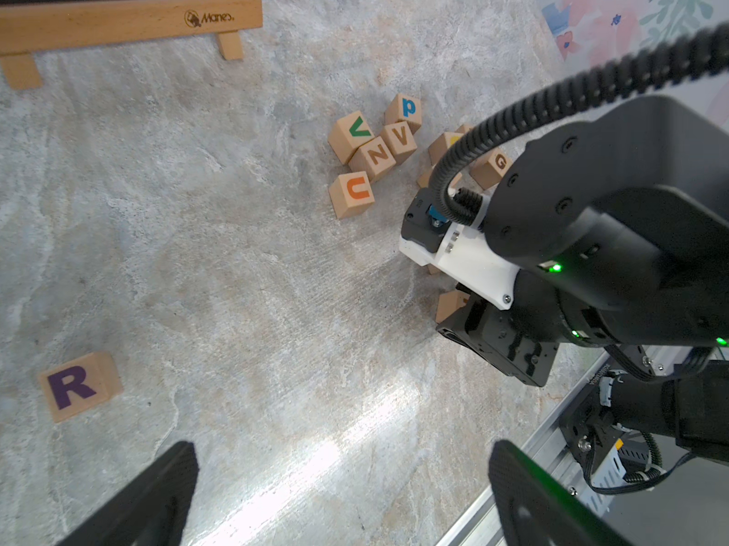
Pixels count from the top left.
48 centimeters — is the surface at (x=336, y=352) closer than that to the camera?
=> Yep.
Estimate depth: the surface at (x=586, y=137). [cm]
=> Roughly 12.2 centimeters.
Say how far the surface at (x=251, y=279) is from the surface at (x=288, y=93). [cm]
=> Roughly 18.2 centimeters.
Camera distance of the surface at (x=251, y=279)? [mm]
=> Roughly 257 millimeters.
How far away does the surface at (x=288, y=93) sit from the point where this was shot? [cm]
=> Roughly 30.7 centimeters.
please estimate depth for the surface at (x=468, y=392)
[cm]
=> Roughly 33.2 centimeters.
